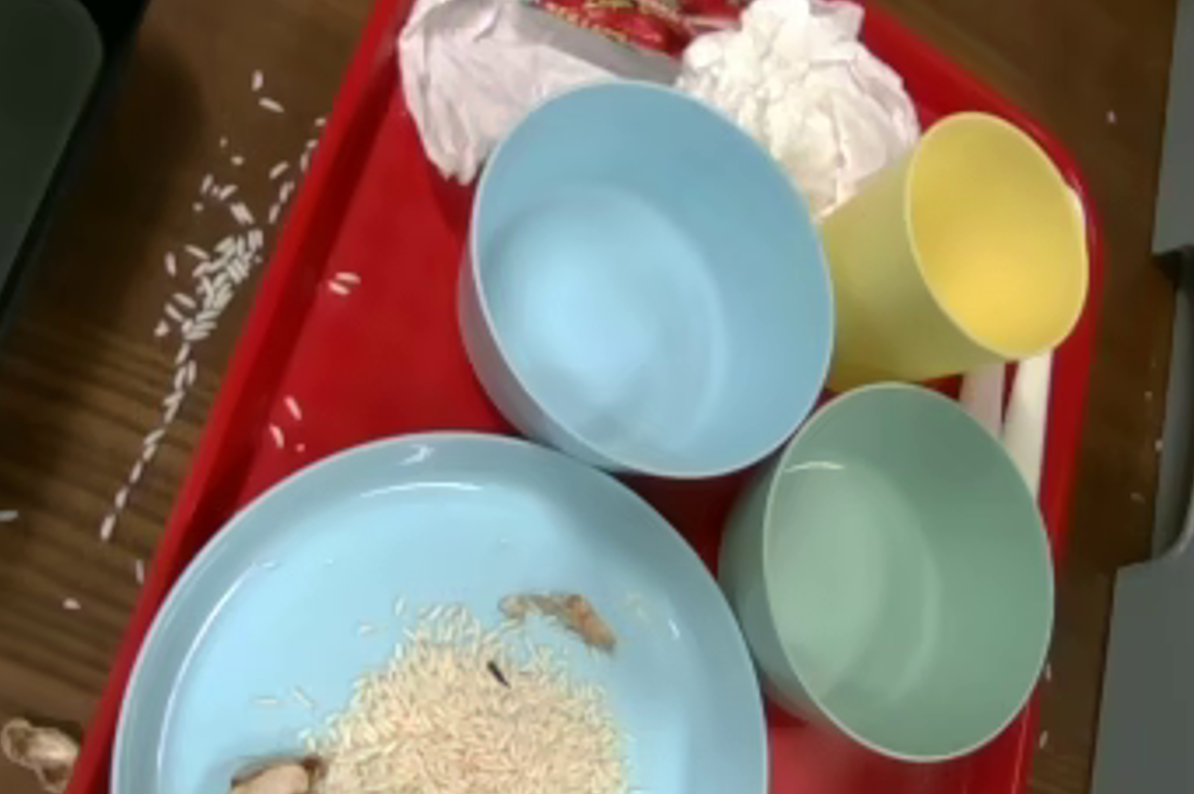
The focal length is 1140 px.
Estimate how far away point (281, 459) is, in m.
0.32
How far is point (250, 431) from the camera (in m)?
0.31
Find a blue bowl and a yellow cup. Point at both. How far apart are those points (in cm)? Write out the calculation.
Blue bowl: pixel (646, 302), depth ~ 37.6 cm
Yellow cup: pixel (957, 236), depth ~ 39.0 cm
Offset across the image ~ 11.0 cm
Depth offset = 39.0 - 37.6 = 1.4 cm
Total distance = sqrt(offset across the image**2 + depth offset**2) = sqrt(11.0**2 + 1.4**2) = 11.1 cm
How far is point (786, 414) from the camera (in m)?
0.35
